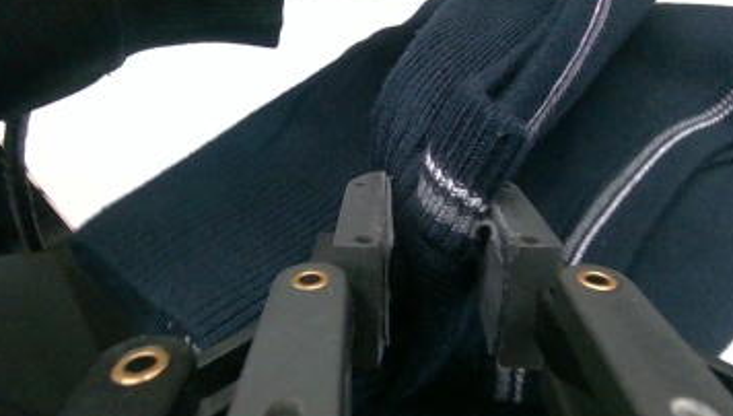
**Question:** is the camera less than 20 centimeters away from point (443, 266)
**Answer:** yes

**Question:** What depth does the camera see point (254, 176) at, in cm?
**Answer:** 18.8 centimeters

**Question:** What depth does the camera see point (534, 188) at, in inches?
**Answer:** 6.0 inches

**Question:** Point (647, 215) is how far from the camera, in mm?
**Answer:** 144 millimeters

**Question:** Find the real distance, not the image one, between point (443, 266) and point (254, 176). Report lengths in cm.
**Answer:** 11.3 centimeters

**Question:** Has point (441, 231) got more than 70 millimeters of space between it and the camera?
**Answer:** yes

